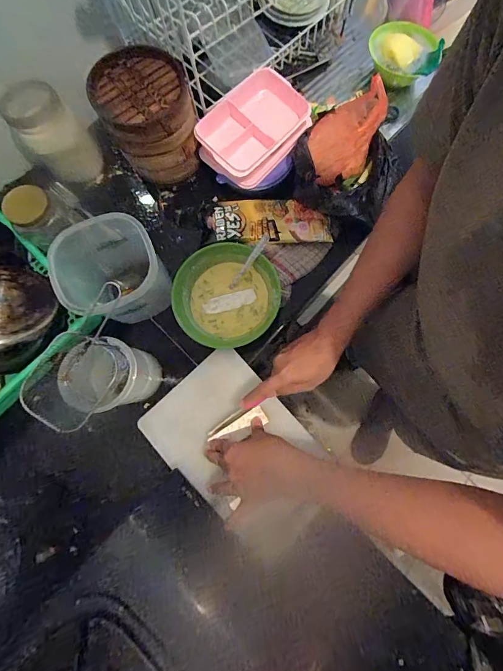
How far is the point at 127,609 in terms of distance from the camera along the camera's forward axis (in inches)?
19.48

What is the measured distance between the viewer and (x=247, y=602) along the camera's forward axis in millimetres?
527

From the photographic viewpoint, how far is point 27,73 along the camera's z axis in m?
0.624

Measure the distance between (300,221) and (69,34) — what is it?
0.526 m

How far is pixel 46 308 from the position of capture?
0.571 meters

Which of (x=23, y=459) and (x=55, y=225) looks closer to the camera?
(x=55, y=225)

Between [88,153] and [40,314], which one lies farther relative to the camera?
[88,153]

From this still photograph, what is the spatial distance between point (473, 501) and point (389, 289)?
269 millimetres

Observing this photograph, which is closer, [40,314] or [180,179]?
[40,314]

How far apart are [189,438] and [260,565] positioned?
0.198 meters

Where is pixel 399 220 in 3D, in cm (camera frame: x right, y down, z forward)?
(19.6, -15.6, 42.6)

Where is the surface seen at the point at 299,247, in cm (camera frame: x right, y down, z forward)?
(8.9, -16.6, 60.9)

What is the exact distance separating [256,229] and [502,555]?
53.8cm

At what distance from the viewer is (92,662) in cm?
48.9

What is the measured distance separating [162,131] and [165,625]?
658mm

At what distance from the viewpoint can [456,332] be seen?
0.360 meters

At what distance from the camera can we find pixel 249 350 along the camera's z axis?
1.915 ft

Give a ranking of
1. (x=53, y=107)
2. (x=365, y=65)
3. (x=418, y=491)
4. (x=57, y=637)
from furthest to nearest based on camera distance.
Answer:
(x=365, y=65) → (x=53, y=107) → (x=57, y=637) → (x=418, y=491)

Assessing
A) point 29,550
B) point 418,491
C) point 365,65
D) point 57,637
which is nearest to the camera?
point 418,491

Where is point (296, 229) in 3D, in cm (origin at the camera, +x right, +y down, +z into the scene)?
(8.6, -20.1, 61.5)

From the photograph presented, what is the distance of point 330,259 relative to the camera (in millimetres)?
584

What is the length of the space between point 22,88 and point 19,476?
604 mm

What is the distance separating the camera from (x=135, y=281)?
0.657m
